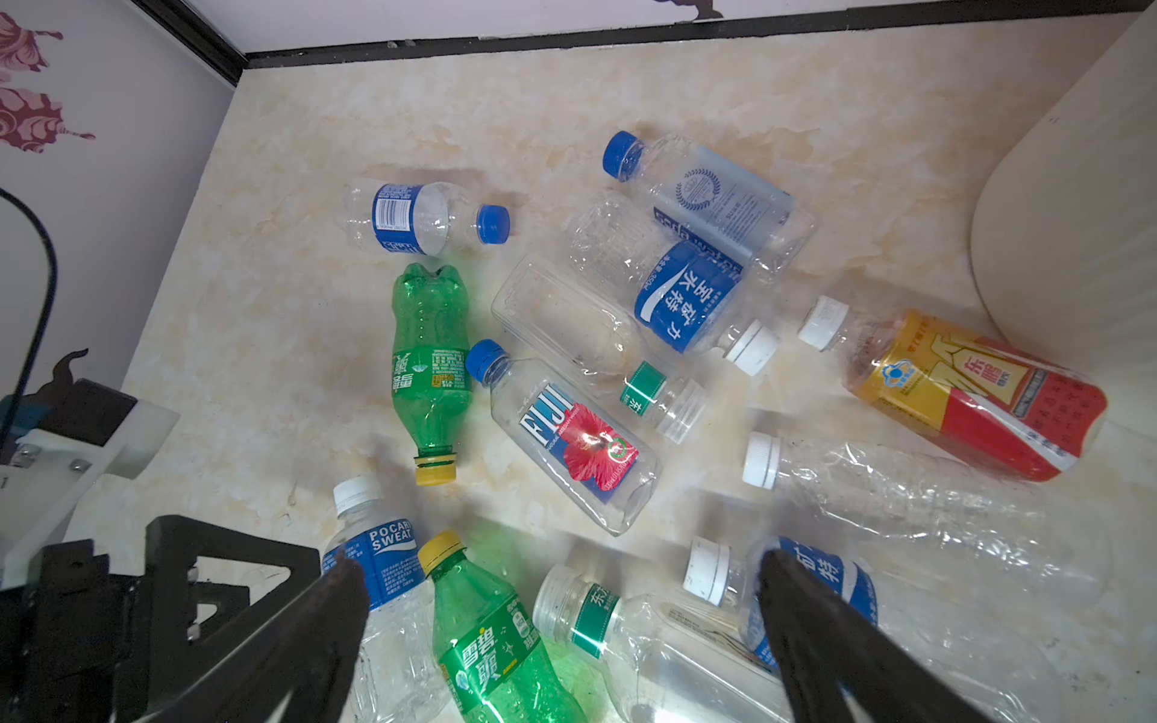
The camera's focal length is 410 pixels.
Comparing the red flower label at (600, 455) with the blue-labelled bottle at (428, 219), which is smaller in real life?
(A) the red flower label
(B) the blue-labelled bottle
(A)
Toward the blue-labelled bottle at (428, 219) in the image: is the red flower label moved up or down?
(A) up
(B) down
(A)
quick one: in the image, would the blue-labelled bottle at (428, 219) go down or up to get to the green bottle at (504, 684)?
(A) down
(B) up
(A)
